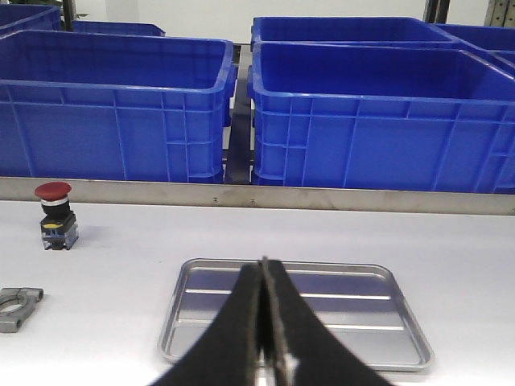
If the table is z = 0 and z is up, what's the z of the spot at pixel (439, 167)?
It's 2.9 inches up.
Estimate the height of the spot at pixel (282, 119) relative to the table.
It's 5.5 inches up.
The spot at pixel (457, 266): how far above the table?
It's 0.0 inches up.
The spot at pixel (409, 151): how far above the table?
It's 3.8 inches up.
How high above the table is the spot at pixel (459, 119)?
It's 5.9 inches up.
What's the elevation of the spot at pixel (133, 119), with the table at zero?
Its height is 5.2 inches.
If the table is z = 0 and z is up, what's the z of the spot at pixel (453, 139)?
It's 4.7 inches up.
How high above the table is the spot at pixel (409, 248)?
Its height is 0.0 inches.
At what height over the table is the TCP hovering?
The drop is 7.9 inches.
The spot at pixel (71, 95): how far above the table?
Its height is 6.4 inches.
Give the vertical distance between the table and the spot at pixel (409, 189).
It's 1.3 inches up.
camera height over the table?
It's 10.9 inches up.
